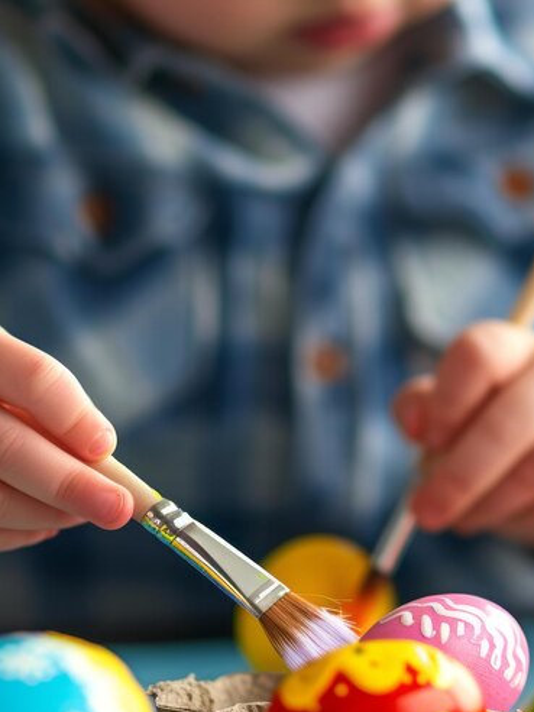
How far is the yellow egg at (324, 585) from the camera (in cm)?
78.6
